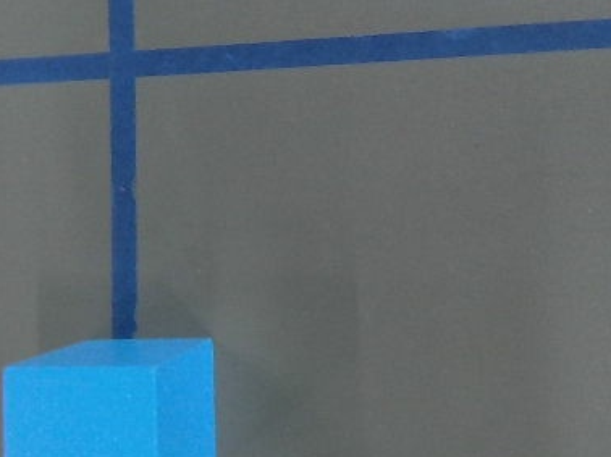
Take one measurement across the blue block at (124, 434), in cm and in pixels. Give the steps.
Actual span ≈ 6.7 cm
Endpoints: (4, 434), (214, 434)
Apparent span = 214 - 4 = 210 px
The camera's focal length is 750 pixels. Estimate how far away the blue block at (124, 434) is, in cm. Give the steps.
Depth = focal length * actual span / apparent span = 750 * 6.7 / 210 = 23.9 cm
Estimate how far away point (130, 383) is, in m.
0.22
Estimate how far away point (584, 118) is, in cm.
25.5
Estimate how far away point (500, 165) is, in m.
0.26
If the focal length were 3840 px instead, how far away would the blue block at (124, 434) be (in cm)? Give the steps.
Depth = focal length * actual span / apparent span = 3840 * 6.7 / 210 = 122.5 cm
